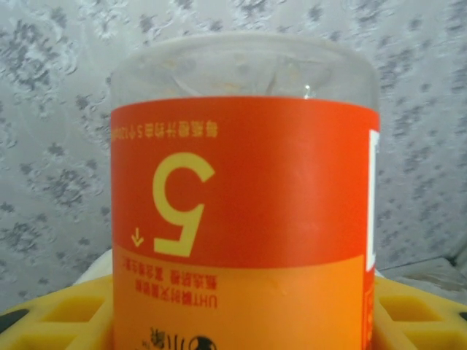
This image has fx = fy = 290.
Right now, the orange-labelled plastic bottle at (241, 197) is 5.6cm from the gripper tips.
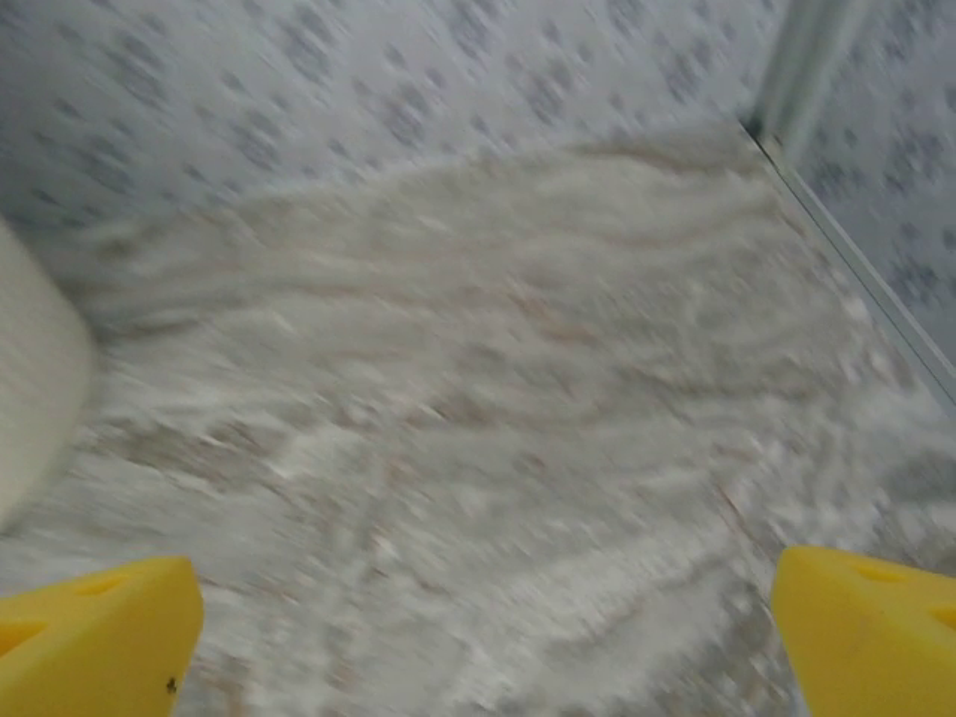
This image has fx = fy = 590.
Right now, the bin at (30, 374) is 31.8cm from the gripper tips.
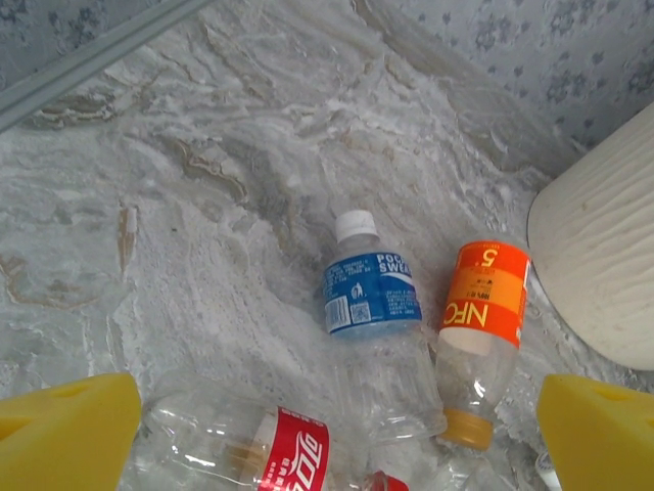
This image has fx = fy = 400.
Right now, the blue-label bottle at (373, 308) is 16.6cm from the gripper tips.
